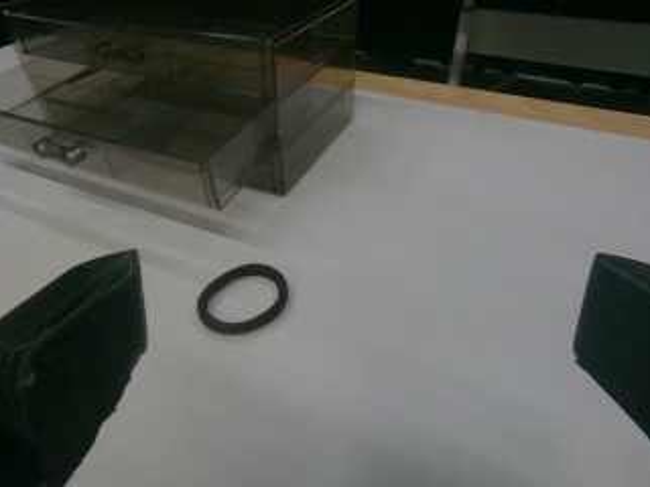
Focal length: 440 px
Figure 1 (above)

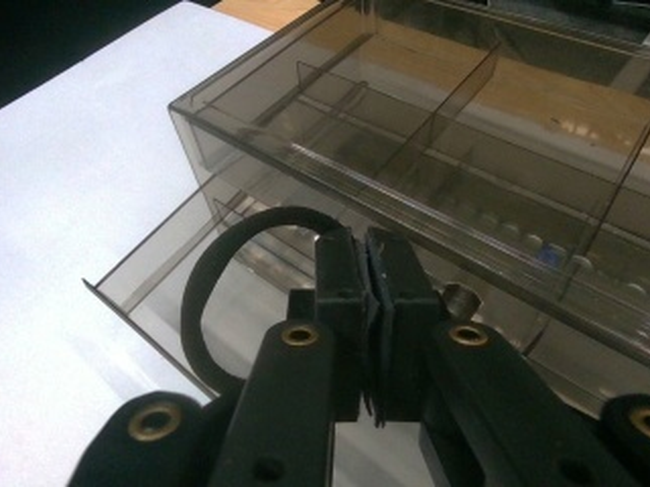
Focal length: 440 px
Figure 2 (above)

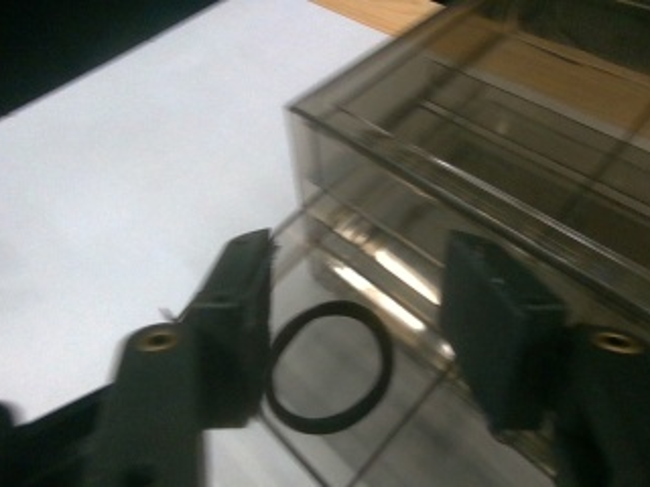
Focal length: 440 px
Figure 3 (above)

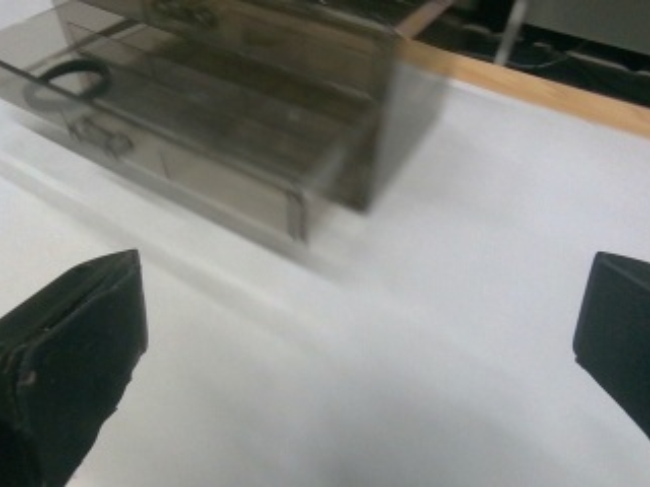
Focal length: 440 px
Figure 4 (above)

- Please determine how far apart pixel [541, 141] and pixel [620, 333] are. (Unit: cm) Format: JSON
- {"value_cm": 28.6}
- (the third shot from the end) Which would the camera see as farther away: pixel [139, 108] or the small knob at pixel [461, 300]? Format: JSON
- {"value": "pixel [139, 108]"}
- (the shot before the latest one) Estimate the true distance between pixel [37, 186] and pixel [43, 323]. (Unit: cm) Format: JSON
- {"value_cm": 10.7}
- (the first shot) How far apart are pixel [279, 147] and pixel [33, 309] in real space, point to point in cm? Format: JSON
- {"value_cm": 23.5}
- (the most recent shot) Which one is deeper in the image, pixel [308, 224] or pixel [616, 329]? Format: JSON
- {"value": "pixel [308, 224]"}
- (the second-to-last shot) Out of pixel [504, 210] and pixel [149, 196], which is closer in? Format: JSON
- {"value": "pixel [504, 210]"}
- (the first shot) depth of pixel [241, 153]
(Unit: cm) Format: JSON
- {"value_cm": 26.1}
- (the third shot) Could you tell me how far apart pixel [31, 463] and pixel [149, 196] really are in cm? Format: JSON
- {"value_cm": 22.6}
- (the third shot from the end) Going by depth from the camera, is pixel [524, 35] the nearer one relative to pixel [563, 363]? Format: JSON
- {"value": false}
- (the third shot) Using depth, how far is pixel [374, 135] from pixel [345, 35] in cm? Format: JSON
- {"value_cm": 26.1}
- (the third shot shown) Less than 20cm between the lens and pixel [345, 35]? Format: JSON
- {"value": false}
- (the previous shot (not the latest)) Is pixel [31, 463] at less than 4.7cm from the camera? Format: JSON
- {"value": false}
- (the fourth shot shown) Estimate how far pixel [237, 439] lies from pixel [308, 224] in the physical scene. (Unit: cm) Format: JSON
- {"value_cm": 9.2}
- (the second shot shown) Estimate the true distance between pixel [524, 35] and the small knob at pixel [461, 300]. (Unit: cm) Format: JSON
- {"value_cm": 13.4}
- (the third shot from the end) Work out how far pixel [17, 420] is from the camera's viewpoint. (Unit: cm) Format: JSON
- {"value_cm": 20.9}
